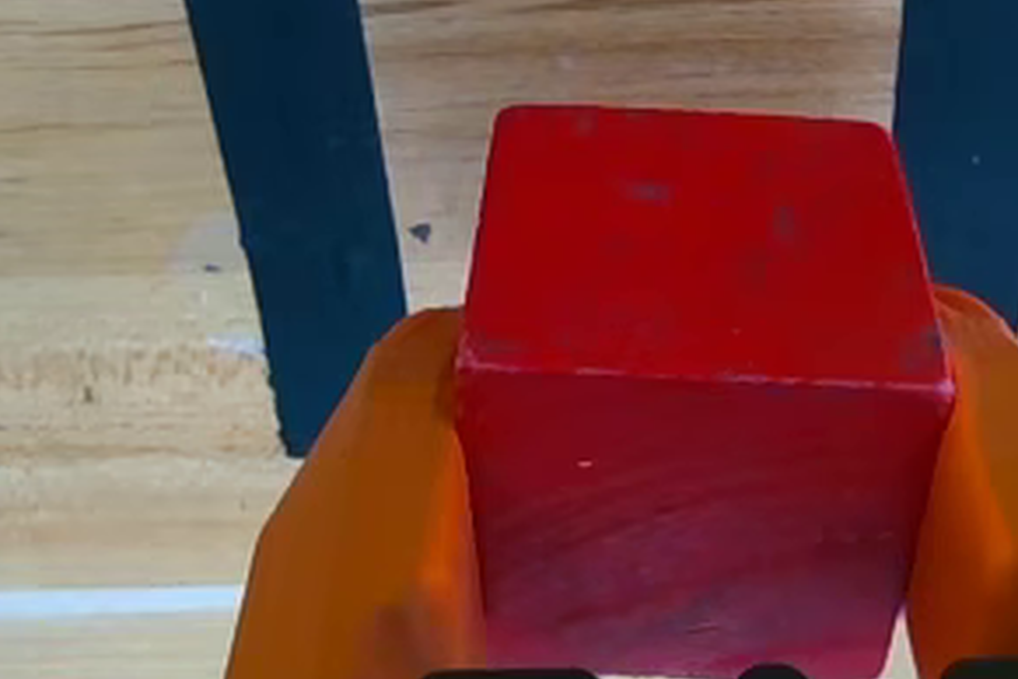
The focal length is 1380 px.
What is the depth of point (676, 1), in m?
0.157
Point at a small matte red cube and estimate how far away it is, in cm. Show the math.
Position in the image: (704, 365)
Endpoints: (458, 382), (951, 407)
Span in pixels = sqrt((951 - 458)^2 + (407 - 382)^2) = 494 px
True span: about 4.1 cm
Depth = focal length * true span / span in pixels = 1380 * 4.1 / 494 = 11.5 cm
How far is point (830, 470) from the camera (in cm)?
11.9
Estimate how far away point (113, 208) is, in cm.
17.3
